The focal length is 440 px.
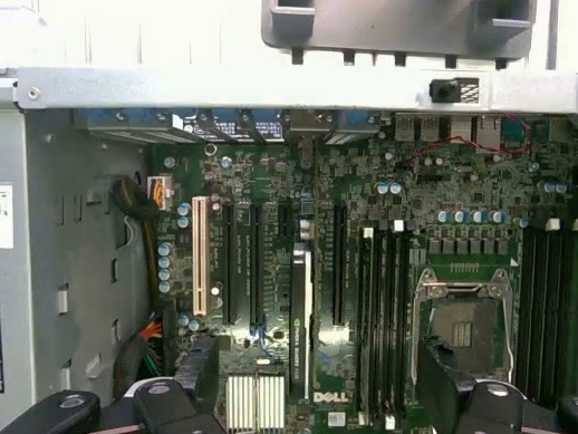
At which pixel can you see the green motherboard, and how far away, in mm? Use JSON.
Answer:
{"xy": [388, 212], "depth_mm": 322}

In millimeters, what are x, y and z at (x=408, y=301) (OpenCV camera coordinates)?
(91, 64, 332)

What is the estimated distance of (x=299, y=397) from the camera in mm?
332

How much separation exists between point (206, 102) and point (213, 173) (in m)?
0.15

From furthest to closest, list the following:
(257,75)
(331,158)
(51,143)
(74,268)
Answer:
(331,158) → (74,268) → (51,143) → (257,75)

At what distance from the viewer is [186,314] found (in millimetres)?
332

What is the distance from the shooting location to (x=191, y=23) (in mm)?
336

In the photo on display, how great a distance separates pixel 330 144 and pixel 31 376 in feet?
0.73

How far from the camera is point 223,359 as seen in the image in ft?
1.11

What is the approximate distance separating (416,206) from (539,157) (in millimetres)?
100

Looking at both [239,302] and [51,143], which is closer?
[51,143]

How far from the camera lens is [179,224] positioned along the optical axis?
0.32 m

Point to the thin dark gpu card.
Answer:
(301, 314)

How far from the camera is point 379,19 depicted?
0.33m

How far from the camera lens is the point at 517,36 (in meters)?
0.33

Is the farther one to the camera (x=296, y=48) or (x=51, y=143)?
(x=296, y=48)

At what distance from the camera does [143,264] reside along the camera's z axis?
0.32 metres

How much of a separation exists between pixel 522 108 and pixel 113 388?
26.8 cm

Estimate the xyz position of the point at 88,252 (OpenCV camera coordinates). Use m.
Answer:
(-0.108, 0.019, 0.240)
